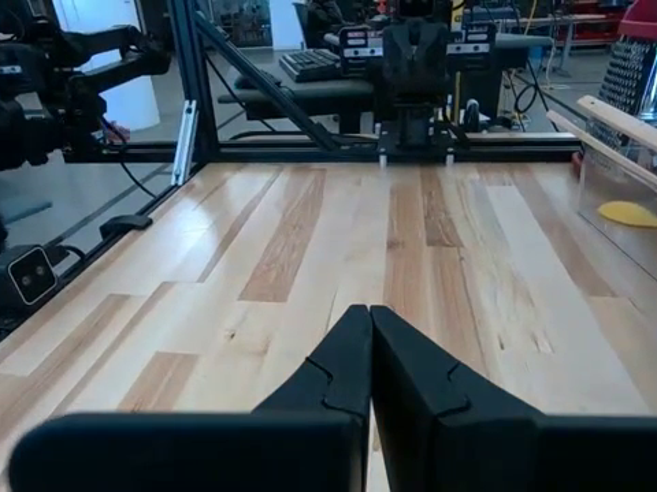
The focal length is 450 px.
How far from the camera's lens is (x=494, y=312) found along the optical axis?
0.380 m

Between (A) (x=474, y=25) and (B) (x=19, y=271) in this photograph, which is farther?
(A) (x=474, y=25)

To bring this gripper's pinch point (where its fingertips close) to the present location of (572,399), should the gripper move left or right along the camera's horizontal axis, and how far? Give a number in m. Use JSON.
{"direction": "right", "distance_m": 0.152}

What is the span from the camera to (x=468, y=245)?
0.487 metres

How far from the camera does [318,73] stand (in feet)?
3.643

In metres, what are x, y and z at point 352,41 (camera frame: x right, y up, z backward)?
(0.030, 0.253, -0.548)

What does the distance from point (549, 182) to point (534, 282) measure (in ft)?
0.931

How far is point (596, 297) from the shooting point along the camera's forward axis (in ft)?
1.291

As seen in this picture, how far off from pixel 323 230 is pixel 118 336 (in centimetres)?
25.3

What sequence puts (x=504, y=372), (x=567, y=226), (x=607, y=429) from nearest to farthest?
(x=607, y=429)
(x=504, y=372)
(x=567, y=226)

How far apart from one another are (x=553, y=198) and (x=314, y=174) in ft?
1.132

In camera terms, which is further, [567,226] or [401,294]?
[567,226]

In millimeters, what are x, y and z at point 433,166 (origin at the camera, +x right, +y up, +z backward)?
(169, 130, -721)

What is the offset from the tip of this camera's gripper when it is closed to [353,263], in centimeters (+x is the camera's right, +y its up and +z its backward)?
(1.6, 0.1, -35.3)

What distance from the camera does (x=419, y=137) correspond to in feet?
2.384

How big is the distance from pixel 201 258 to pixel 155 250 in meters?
0.063

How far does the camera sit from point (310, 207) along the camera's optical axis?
1.955 feet

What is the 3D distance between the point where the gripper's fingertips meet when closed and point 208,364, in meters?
0.262

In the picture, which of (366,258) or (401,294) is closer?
(401,294)

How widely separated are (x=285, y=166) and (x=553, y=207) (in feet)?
1.356

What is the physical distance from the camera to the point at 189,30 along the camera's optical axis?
26.84 inches

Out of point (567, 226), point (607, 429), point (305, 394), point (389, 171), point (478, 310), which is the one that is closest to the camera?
point (607, 429)

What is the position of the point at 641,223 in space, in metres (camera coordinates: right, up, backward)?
(0.356, 0.026, -0.502)

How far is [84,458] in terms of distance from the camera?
3.4cm

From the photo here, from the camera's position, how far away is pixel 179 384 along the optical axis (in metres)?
0.322

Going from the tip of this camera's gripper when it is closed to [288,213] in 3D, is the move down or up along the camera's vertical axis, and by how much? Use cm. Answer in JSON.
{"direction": "up", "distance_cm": 6.0}

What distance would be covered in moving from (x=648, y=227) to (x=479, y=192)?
198mm
